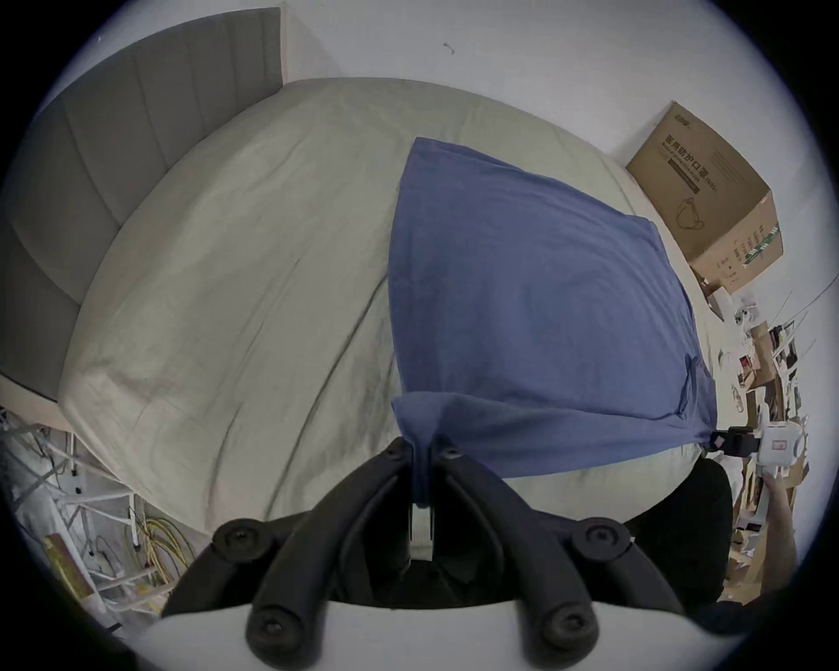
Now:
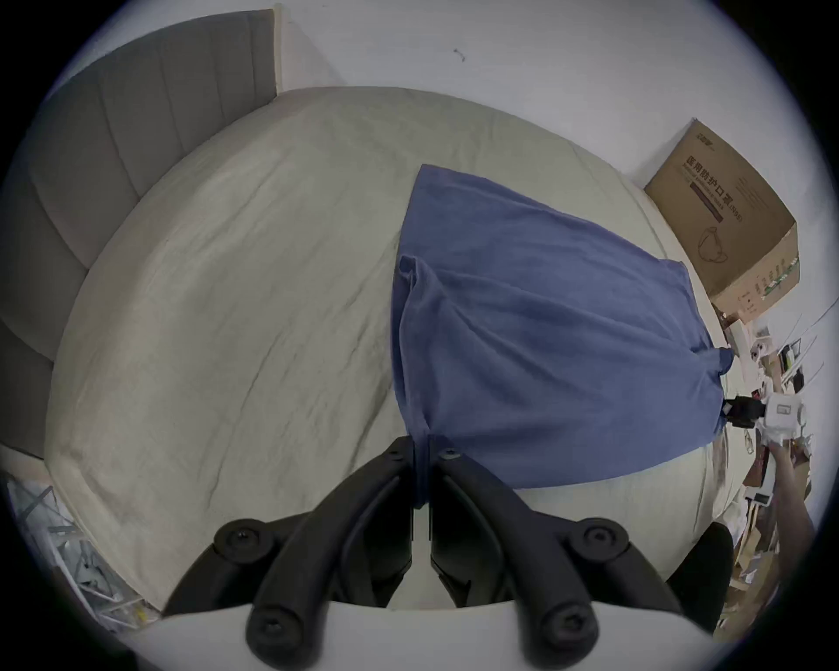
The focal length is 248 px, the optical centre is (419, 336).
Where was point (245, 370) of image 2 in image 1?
[290, 256]
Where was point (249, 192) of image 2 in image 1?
[281, 155]
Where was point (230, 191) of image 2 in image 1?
[264, 155]
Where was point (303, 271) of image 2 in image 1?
[333, 201]
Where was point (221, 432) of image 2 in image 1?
[266, 297]
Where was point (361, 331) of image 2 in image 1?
[375, 232]
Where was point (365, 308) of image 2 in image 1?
[377, 220]
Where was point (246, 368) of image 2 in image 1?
[290, 255]
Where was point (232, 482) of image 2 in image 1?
[270, 332]
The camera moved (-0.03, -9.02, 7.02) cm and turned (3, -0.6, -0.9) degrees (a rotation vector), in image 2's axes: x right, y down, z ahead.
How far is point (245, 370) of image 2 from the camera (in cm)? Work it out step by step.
In image 1: (290, 256)
Lens distortion: too large to triangulate
Depth ≈ 14.3 cm
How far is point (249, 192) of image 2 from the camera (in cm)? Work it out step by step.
In image 1: (281, 155)
Lens distortion: too large to triangulate
Depth ≈ 21.5 cm
